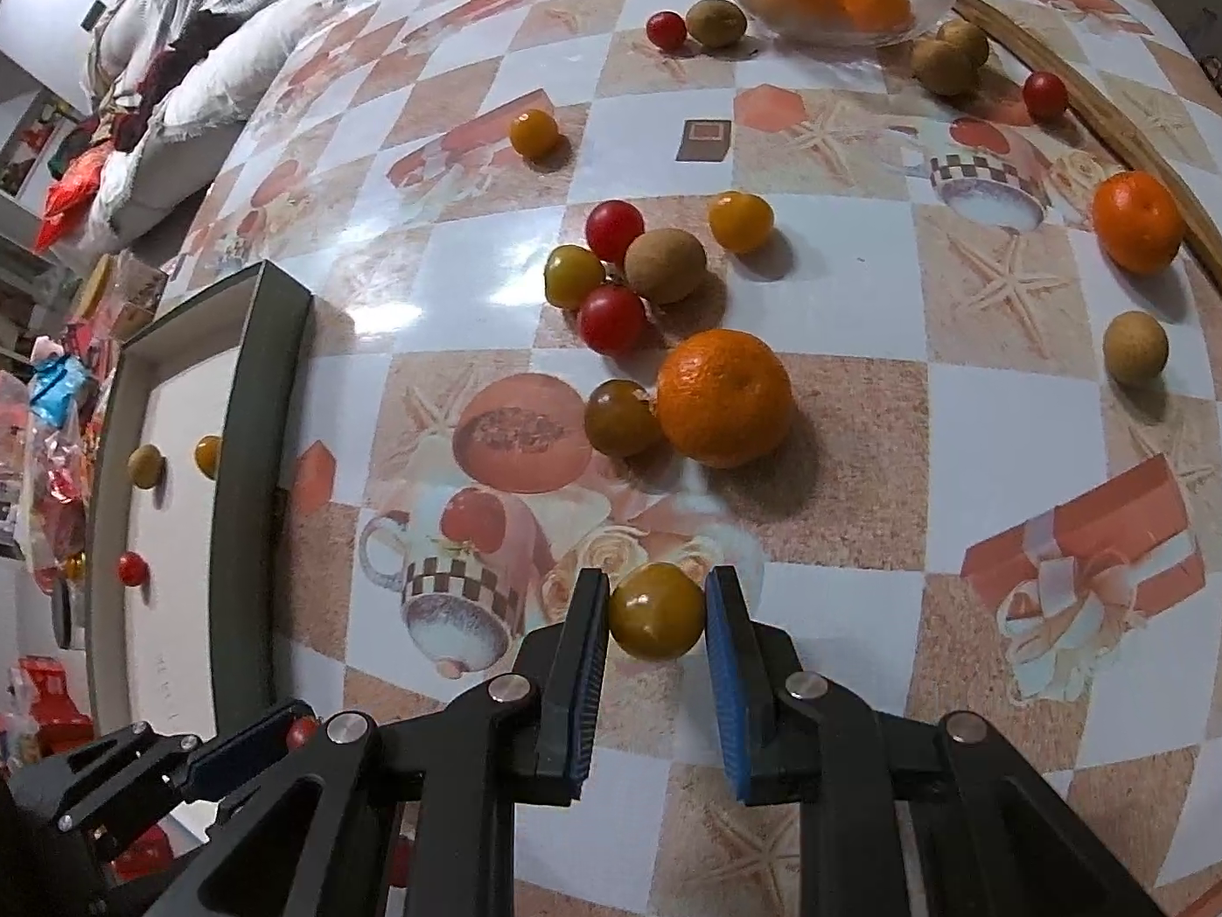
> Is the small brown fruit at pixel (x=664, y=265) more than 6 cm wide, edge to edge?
no
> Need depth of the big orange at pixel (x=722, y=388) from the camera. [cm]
approximately 13.4 cm
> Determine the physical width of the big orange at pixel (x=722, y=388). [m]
approximately 0.036 m
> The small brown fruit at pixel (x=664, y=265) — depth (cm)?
approximately 15.9 cm
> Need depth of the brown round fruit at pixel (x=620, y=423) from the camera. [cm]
approximately 15.3 cm
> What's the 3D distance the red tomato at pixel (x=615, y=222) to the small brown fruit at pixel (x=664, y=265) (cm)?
approximately 2.7 cm
